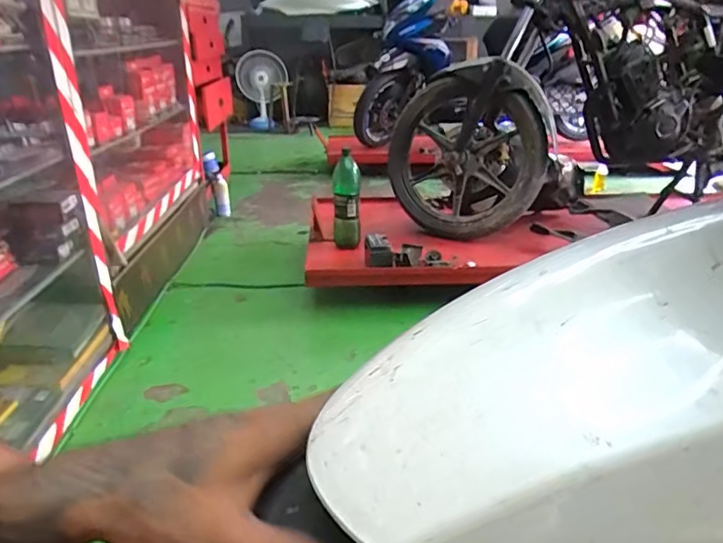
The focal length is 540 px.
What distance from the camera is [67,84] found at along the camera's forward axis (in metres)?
1.176

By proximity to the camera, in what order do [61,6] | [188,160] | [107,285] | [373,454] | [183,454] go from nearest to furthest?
1. [373,454]
2. [183,454]
3. [61,6]
4. [107,285]
5. [188,160]

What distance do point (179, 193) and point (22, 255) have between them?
783mm

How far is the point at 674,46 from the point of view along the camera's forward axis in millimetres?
1600

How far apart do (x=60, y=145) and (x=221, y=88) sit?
4.172ft

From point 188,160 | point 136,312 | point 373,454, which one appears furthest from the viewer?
point 188,160

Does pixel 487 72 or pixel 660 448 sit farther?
pixel 487 72

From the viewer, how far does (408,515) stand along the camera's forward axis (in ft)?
0.602

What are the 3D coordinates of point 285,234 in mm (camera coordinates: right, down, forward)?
(-317, -155, 2245)

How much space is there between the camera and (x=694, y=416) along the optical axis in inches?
6.30

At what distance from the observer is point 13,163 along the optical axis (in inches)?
41.09

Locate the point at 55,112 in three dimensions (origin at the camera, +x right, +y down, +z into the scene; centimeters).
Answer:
(-69.2, -36.1, 121.2)

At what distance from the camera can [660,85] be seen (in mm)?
1627

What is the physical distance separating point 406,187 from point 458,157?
0.790 ft

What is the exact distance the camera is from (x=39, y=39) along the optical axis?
1084mm

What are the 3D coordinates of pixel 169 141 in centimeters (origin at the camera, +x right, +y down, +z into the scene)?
(-78.4, -52.9, 218.1)

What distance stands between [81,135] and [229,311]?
0.655 meters

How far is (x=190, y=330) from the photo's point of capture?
1618 millimetres

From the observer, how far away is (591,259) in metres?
0.230

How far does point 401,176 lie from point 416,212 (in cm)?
16.0

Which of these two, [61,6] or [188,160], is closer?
[61,6]

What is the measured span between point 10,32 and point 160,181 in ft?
2.630

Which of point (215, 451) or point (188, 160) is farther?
point (188, 160)
